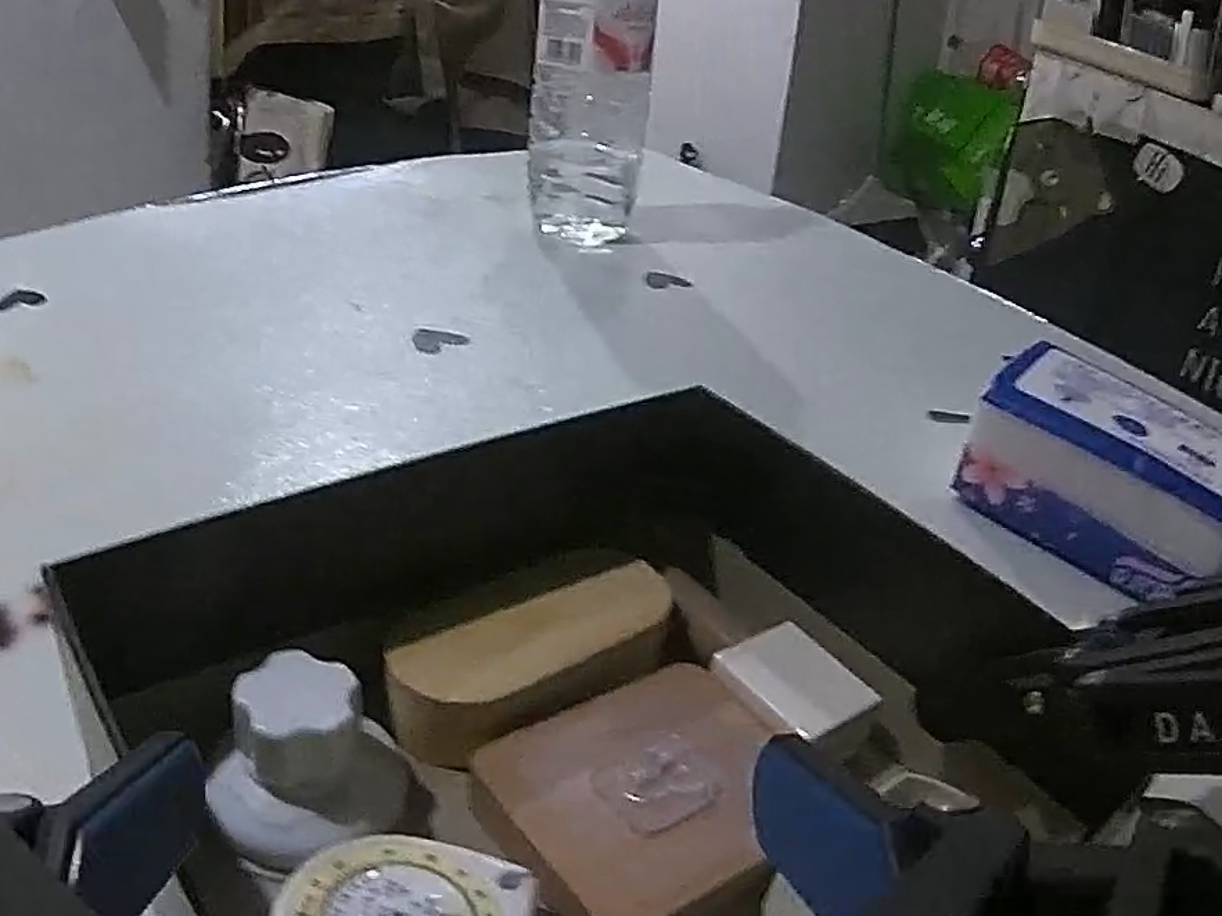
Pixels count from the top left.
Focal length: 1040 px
width of the white knob located at (291, 701) less than 4 centimeters?
a) Yes b) No
Answer: a) Yes
Which way must the white knob located at (291, 701) move to be centred horizontally in the photo, right or left?
a) right b) left
Answer: a) right
